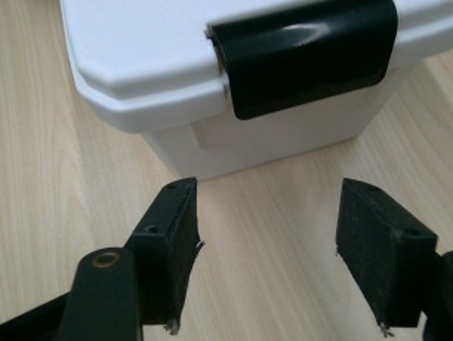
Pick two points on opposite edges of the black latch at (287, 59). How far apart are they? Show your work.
Real size: about 6.6 cm
Edge pixels: (228, 72), (394, 36)
Apparent size = sqrt((394 - 228)^2 + (72 - 36)^2) = 170 px
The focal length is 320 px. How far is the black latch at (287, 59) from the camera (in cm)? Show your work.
Depth = focal length * real size / apparent size = 320 * 6.6 / 170 = 12.4 cm
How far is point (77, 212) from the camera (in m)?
0.250
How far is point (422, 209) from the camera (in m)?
0.242
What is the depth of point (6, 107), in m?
0.283
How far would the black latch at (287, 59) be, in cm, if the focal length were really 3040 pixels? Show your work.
Depth = focal length * real size / apparent size = 3040 * 6.6 / 170 = 118.0 cm
